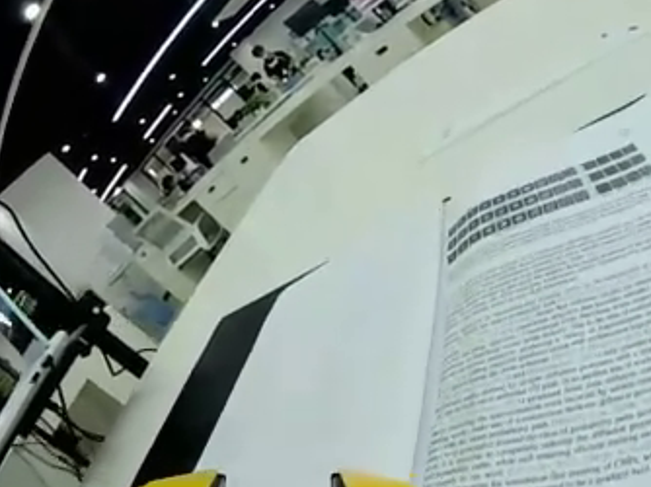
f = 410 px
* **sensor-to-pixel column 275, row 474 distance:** 0.19 m
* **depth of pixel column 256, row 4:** 5.32 m
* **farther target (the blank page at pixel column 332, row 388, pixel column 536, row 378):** The blank page at pixel column 332, row 388
